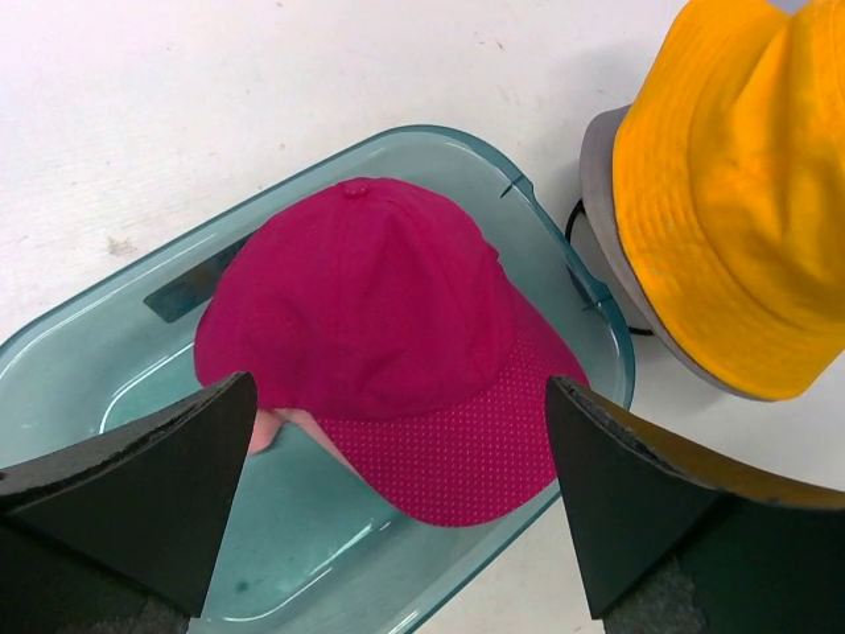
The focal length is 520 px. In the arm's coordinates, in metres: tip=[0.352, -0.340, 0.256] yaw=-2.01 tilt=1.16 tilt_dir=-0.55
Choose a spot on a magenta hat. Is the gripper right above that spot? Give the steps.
Magenta hat: at (376, 325)
Where the gripper would land: (344, 421)
Error right in the image: about 0.011 m
Error up in the image: about 0.048 m
Image right, in the arm's axes = (cos(yaw), sin(yaw)) = (cos(-2.01), sin(-2.01)) = (-0.425, -0.905)
Image up, in the arm's axes = (-sin(yaw), cos(yaw)) = (0.905, -0.425)
Move = error right * image right + error up * image up = 0.011 * (-0.425, -0.905) + 0.048 * (0.905, -0.425) = (0.039, -0.030) m
Goal = tip + move = (0.352, -0.340) + (0.039, -0.030) = (0.391, -0.370) m
Distance to move = sqrt(0.039^2 + (-0.030)^2) = 0.049 m
Lined up (within 0.02 m)? 0.049 >= 0.02, so no
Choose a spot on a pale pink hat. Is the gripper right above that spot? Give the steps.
Pale pink hat: at (272, 427)
Where the gripper would land: (344, 421)
Error right in the image: about -0.042 m
Error up in the image: about -0.002 m
Image right, in the arm's axes = (cos(yaw), sin(yaw)) = (cos(-2.01), sin(-2.01)) = (-0.425, -0.905)
Image up, in the arm's axes = (-sin(yaw), cos(yaw)) = (0.905, -0.425)
Move = error right * image right + error up * image up = -0.042 * (-0.425, -0.905) + (-0.002) * (0.905, -0.425) = (0.016, 0.039) m
Goal = tip + move = (0.352, -0.340) + (0.016, 0.039) = (0.368, -0.301) m
Distance to move = sqrt(0.016^2 + 0.039^2) = 0.042 m
Lined up (within 0.02 m)? 0.042 >= 0.02, so no
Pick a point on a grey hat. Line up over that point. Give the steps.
Grey hat: at (606, 165)
Where the gripper would land: (344, 421)
Error right in the image: about 0.152 m
Error up in the image: about 0.160 m
Image right, in the arm's axes = (cos(yaw), sin(yaw)) = (cos(-2.01), sin(-2.01)) = (-0.425, -0.905)
Image up, in the arm's axes = (-sin(yaw), cos(yaw)) = (0.905, -0.425)
Move = error right * image right + error up * image up = 0.152 * (-0.425, -0.905) + 0.160 * (0.905, -0.425) = (0.080, -0.206) m
Goal = tip + move = (0.352, -0.340) + (0.080, -0.206) = (0.432, -0.546) m
Distance to move = sqrt(0.080^2 + (-0.206)^2) = 0.221 m
Lined up before moving (within 0.02 m)? 0.221 >= 0.02, so no
